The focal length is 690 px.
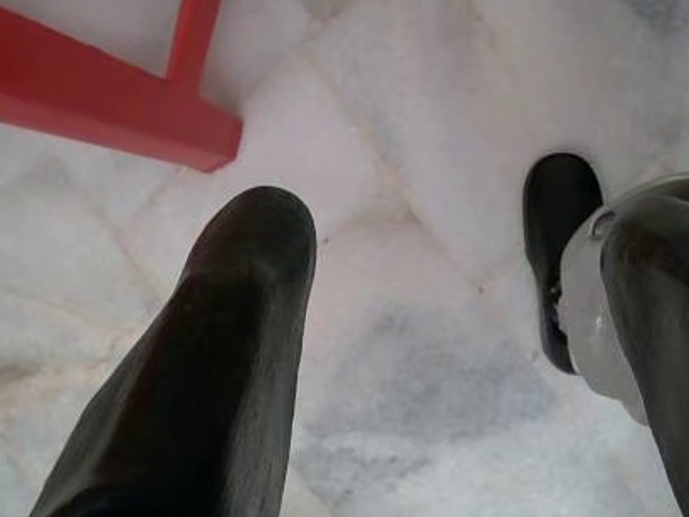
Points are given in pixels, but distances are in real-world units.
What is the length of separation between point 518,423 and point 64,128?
0.46m

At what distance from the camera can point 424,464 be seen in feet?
2.19

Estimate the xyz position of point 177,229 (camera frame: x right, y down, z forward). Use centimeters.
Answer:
(-16.2, -2.9, 69.3)

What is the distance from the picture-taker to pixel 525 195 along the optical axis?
61.2 centimetres

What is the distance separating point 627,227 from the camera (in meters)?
0.10

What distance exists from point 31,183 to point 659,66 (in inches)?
24.34

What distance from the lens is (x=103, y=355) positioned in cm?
72.9

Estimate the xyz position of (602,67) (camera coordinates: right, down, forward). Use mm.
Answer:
(231, -170, 585)

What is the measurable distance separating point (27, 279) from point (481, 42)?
51.2 centimetres

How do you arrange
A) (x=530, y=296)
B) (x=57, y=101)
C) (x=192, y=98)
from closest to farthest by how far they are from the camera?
(x=57, y=101)
(x=192, y=98)
(x=530, y=296)

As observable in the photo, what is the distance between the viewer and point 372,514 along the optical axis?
688 millimetres

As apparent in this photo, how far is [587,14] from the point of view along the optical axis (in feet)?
1.91

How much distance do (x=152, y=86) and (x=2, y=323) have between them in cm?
36.8

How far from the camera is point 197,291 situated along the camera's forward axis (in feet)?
0.24

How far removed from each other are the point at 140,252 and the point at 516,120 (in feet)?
1.27

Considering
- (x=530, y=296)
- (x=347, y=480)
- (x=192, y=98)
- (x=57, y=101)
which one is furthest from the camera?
(x=347, y=480)

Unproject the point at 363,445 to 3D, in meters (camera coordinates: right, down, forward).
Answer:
(0.020, 0.180, 0.680)

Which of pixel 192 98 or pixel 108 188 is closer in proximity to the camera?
pixel 192 98

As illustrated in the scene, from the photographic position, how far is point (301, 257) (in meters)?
0.10

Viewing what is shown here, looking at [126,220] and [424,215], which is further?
[126,220]

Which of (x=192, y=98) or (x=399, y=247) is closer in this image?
(x=192, y=98)

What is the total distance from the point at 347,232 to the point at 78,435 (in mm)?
592

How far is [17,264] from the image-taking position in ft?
2.42
